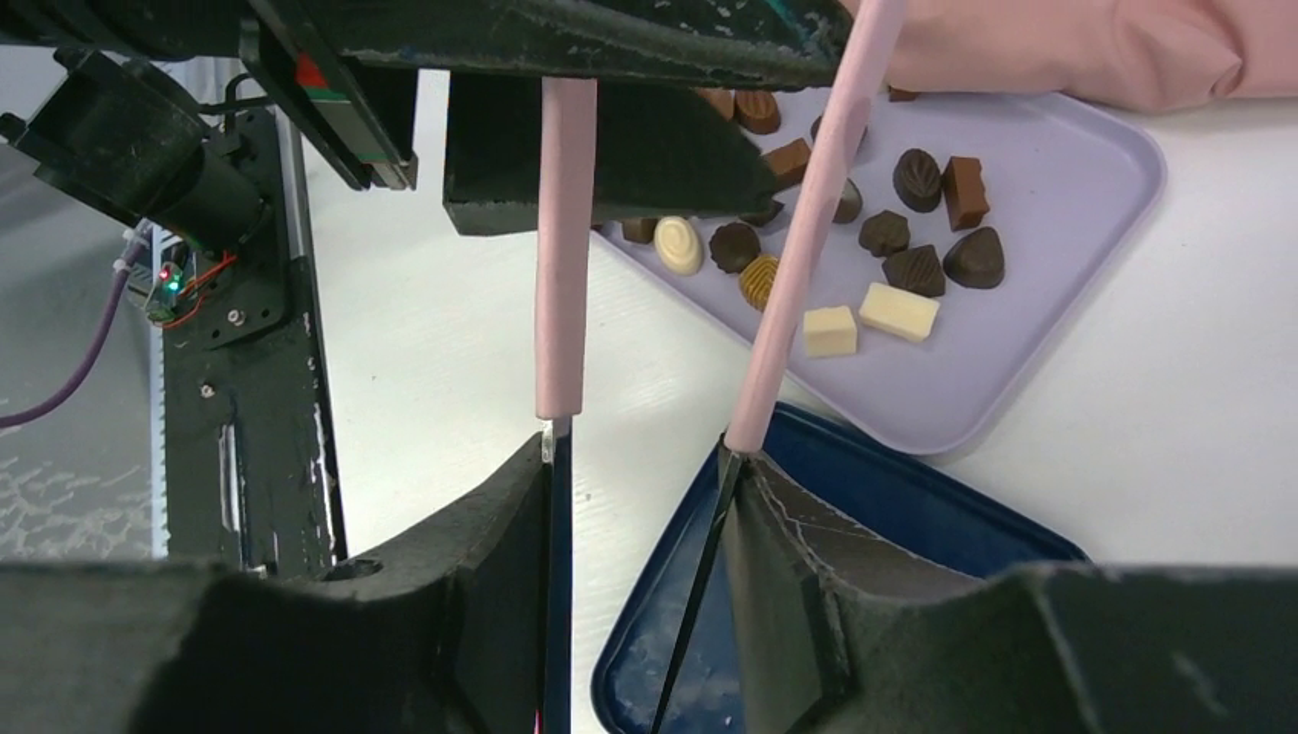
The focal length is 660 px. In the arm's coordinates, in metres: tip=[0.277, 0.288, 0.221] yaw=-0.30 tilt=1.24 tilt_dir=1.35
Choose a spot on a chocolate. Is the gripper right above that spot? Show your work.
Chocolate: pixel (975, 259)
Where the gripper would land: (638, 443)
Gap right in the image ≈ 0.135 m
Gap up in the image ≈ 0.135 m
Image right, in the arm's axes = (cos(yaw), sin(yaw)) = (cos(-0.30), sin(-0.30)) = (0.955, -0.296)
Image up, in the arm's axes = (-sin(yaw), cos(yaw)) = (0.296, 0.955)
Move = gap right * image right + gap up * image up = 0.135 * (0.955, -0.296) + 0.135 * (0.296, 0.955) = (0.169, 0.089) m
Target = tip + move = (0.277, 0.288) + (0.169, 0.089) = (0.446, 0.377) m
Length of the move = sqrt(0.169^2 + 0.089^2) = 0.191 m
Lined up (within 0.02 m)? 0.191 >= 0.02, so no
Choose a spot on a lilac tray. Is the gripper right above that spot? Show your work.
Lilac tray: pixel (1075, 172)
Where the gripper would land: (638, 443)
Gap right in the image ≈ 0.198 m
Gap up in the image ≈ 0.190 m
Image right, in the arm's axes = (cos(yaw), sin(yaw)) = (cos(-0.30), sin(-0.30)) = (0.955, -0.296)
Image up, in the arm's axes = (-sin(yaw), cos(yaw)) = (0.296, 0.955)
Move = gap right * image right + gap up * image up = 0.198 * (0.955, -0.296) + 0.190 * (0.296, 0.955) = (0.245, 0.123) m
Target = tip + move = (0.277, 0.288) + (0.245, 0.123) = (0.522, 0.411) m
Length of the move = sqrt(0.245^2 + 0.123^2) = 0.274 m
Lined up (within 0.02 m)? 0.274 >= 0.02, so no
